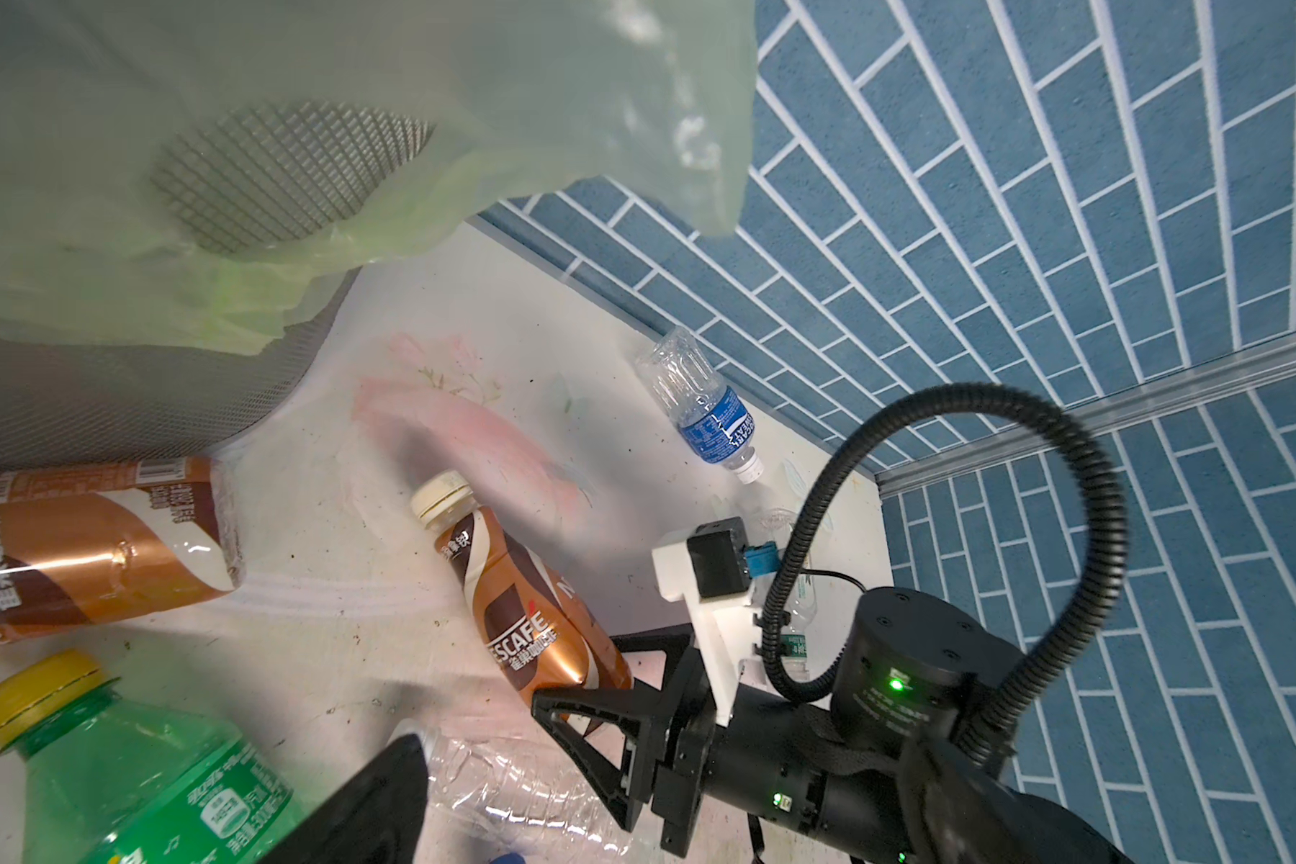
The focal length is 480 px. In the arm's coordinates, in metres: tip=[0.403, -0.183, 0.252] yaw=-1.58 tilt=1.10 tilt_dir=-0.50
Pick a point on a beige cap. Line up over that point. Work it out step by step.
Beige cap: pixel (446, 487)
Where the gripper would land: (343, 735)
Error right in the picture: about 0.016 m
Error up in the picture: about 0.122 m
Picture right, in the arm's axes = (cos(yaw), sin(yaw)) = (cos(-1.58), sin(-1.58)) = (-0.009, -1.000)
Picture up, in the arm's axes = (-sin(yaw), cos(yaw)) = (1.000, -0.009)
Move = error right * picture right + error up * picture up = 0.016 * (-0.009, -1.000) + 0.122 * (1.000, -0.009) = (0.122, -0.017) m
New position = tip + move = (0.403, -0.183) + (0.122, -0.017) = (0.525, -0.200) m
Distance to move = sqrt(0.122^2 + (-0.017)^2) = 0.123 m
Lined up before the move (within 0.02 m)? 0.123 >= 0.02, so no
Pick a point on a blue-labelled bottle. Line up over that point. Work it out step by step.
Blue-labelled bottle: pixel (705, 409)
Where the gripper would land: (343, 735)
Error right in the picture: about 0.233 m
Error up in the picture: about 0.256 m
Picture right, in the arm's axes = (cos(yaw), sin(yaw)) = (cos(-1.58), sin(-1.58)) = (-0.009, -1.000)
Picture up, in the arm's axes = (-sin(yaw), cos(yaw)) = (1.000, -0.009)
Move = error right * picture right + error up * picture up = 0.233 * (-0.009, -1.000) + 0.256 * (1.000, -0.009) = (0.254, -0.235) m
New position = tip + move = (0.403, -0.183) + (0.254, -0.235) = (0.657, -0.418) m
Distance to move = sqrt(0.254^2 + (-0.235)^2) = 0.346 m
Lined up before the move (within 0.02 m)? 0.346 >= 0.02, so no
